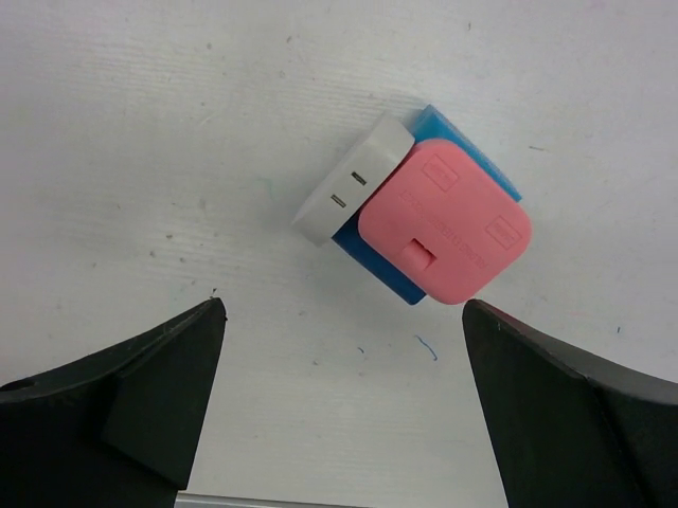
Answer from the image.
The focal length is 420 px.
Someone who gets it wrong says the socket is on which side of the gripper in the camera view, left or right? Format: JSON
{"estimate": "left"}

If I poke the socket on its left side, will it slide toward the centre of the photo? Format: JSON
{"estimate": "no"}

